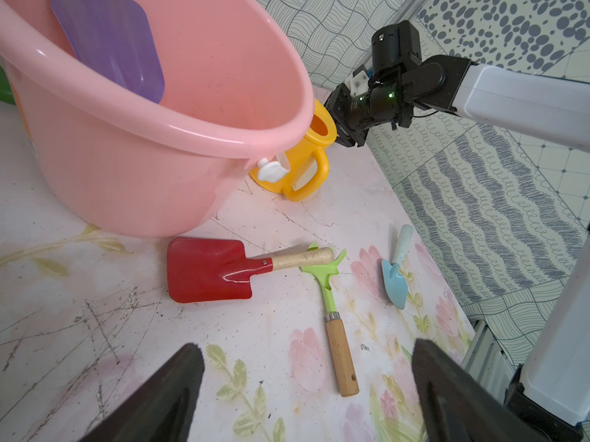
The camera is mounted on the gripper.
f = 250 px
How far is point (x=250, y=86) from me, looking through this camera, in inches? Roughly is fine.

I'd say 11 in.

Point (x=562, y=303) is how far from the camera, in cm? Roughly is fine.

The depth is 26 cm.

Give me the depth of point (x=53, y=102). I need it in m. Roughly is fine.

Roughly 0.13 m.

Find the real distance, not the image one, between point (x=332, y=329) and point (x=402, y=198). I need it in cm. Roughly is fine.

Roughly 52 cm.

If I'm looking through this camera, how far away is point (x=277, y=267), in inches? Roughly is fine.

About 13 in.

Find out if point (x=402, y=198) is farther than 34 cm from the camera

yes

